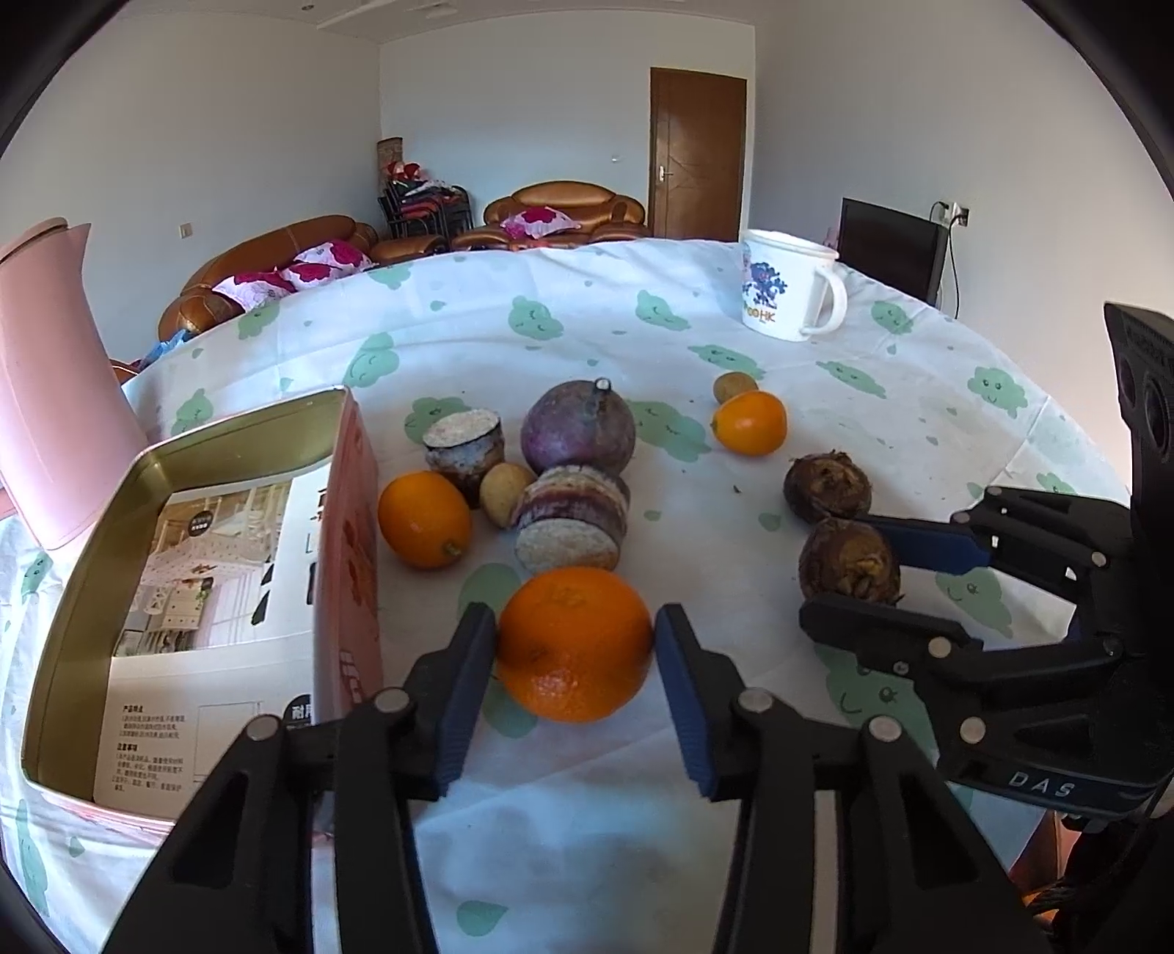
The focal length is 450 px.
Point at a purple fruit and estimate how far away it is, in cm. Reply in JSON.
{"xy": [580, 422], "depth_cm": 17.9}
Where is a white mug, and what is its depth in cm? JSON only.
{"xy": [789, 273], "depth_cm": 32.5}
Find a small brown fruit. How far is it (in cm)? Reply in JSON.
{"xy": [845, 558], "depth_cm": 12.2}
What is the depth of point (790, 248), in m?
0.31
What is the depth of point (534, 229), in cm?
290.0
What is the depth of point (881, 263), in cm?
123.8
